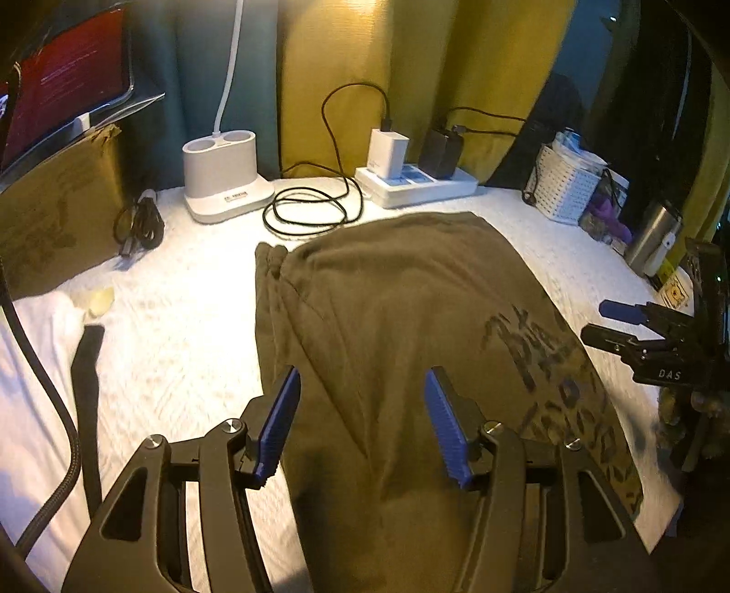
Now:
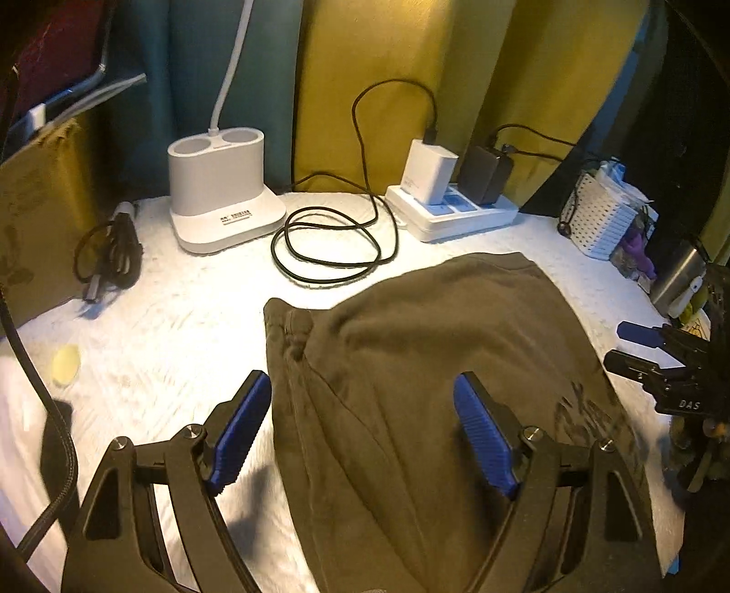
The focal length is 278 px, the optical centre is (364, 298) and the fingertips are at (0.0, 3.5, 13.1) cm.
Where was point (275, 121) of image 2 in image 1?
[263, 124]
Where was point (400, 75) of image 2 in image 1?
[356, 79]
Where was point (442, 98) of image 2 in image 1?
[392, 93]
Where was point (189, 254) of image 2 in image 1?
[200, 224]
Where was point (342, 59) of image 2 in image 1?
[311, 72]
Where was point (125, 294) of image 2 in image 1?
[150, 253]
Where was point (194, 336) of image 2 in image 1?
[204, 273]
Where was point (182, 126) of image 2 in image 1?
[192, 130]
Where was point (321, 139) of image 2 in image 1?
[301, 136]
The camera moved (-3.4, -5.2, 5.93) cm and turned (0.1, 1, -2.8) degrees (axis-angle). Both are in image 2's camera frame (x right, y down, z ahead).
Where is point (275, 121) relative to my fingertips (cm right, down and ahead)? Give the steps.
Same point in image 1: (263, 124)
Lens distortion: too large to triangulate
Depth by eye ≈ 21.7 cm
Right of the camera ≈ -8.5 cm
Down from the camera ≈ -17.0 cm
Offset = (right, down, depth) - fingertips = (-8.5, -17.0, 21.7) - (0.0, 3.5, 13.1) = (-8.5, -20.5, 8.6) cm
Between the fingers? no
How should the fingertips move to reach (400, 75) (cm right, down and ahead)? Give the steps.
Same point in image 1: (356, 79)
Lens distortion: too large to triangulate
Depth by eye ≈ 18.9 cm
Right of the camera ≈ 3.3 cm
Down from the camera ≈ -20.1 cm
Offset = (right, down, depth) - fingertips = (3.3, -20.1, 18.9) - (0.0, 3.5, 13.1) = (3.3, -23.6, 5.8) cm
Between the fingers? no
